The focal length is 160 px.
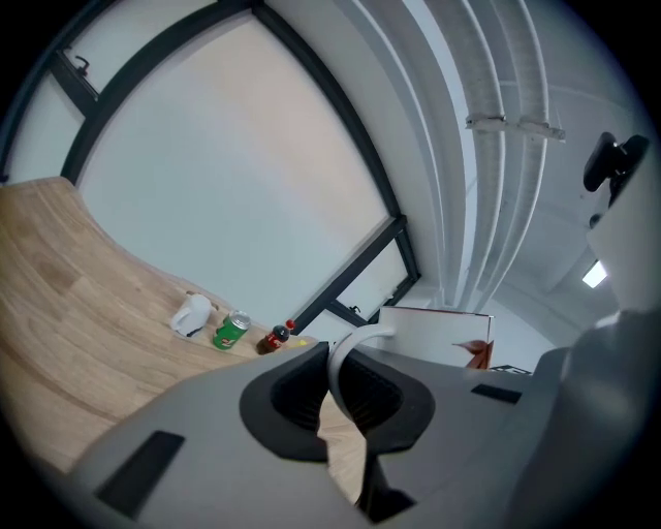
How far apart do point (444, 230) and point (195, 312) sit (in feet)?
4.77

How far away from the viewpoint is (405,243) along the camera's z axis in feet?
4.14

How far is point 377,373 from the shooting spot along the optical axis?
7.0 centimetres

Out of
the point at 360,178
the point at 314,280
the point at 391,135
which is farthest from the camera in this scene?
the point at 314,280

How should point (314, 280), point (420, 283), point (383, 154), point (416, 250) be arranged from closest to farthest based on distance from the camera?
point (383, 154) < point (314, 280) < point (416, 250) < point (420, 283)

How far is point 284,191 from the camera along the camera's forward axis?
72.6 centimetres

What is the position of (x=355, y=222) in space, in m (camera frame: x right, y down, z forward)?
(0.174, -0.303, 1.025)

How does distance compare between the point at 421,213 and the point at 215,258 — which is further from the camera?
the point at 421,213

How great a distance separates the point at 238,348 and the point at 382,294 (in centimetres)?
139.7

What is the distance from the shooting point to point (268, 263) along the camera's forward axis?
863mm

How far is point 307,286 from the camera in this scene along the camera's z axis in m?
1.08

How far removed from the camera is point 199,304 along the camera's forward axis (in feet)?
1.00

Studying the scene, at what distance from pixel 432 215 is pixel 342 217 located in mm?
575

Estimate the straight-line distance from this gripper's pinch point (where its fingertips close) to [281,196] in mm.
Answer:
788

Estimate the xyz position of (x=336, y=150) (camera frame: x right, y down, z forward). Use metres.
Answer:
(0.034, -0.640, 0.736)

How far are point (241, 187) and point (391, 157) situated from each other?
0.81 meters

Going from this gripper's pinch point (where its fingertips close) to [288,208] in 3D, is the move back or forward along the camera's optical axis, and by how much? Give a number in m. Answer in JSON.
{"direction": "forward", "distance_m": 0.666}

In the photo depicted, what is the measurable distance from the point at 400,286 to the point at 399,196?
1015 millimetres

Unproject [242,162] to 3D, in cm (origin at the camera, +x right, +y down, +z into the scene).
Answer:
(-39.3, -47.1, 57.0)

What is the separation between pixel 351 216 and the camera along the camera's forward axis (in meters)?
0.99

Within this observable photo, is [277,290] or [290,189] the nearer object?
[290,189]

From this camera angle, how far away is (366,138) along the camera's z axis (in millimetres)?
716

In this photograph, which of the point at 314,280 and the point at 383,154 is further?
the point at 314,280

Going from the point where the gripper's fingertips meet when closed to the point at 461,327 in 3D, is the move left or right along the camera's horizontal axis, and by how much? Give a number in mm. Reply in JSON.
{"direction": "right", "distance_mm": 80}

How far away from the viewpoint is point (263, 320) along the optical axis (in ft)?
3.39

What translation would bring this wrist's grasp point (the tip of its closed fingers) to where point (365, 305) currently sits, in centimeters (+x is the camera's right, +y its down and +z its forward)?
(32.8, 31.1, 134.4)

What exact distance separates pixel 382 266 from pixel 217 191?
4.130ft
